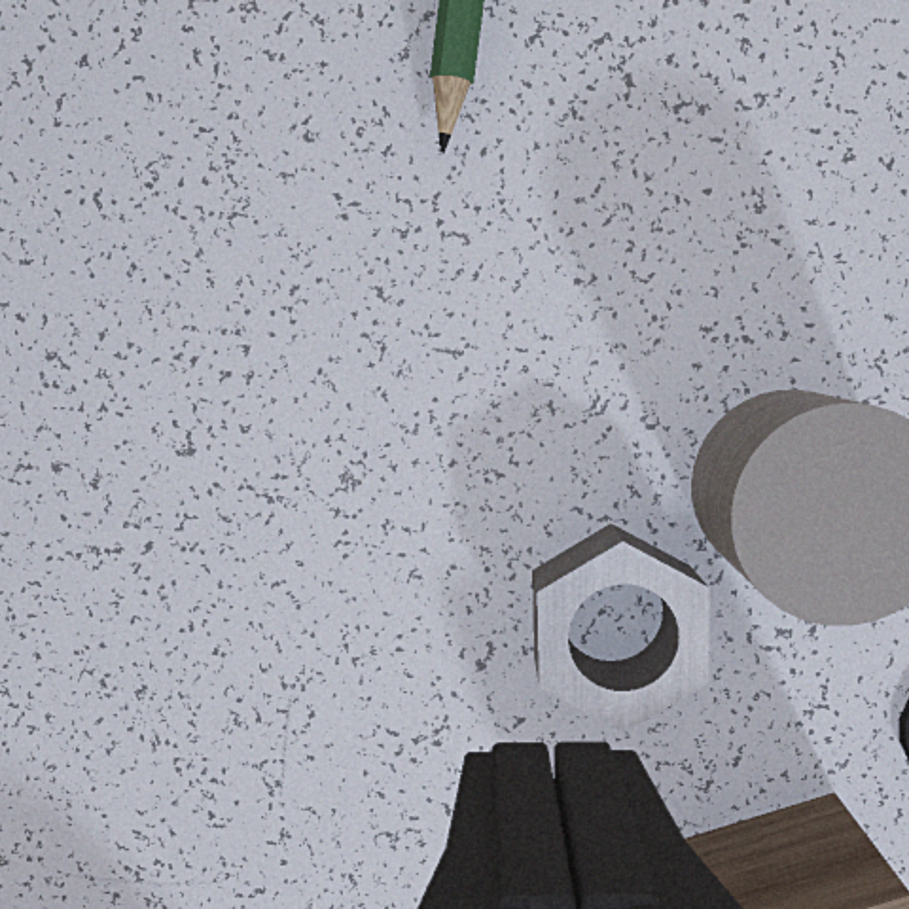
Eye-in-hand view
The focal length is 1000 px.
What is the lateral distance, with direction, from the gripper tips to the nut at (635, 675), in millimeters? right 28
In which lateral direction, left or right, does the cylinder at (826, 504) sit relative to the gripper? right
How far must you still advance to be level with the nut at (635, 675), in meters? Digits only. 0.096
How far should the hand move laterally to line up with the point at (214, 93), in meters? left 0.070
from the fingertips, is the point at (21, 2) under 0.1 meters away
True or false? false
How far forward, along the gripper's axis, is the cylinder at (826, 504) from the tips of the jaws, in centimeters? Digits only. 6.9
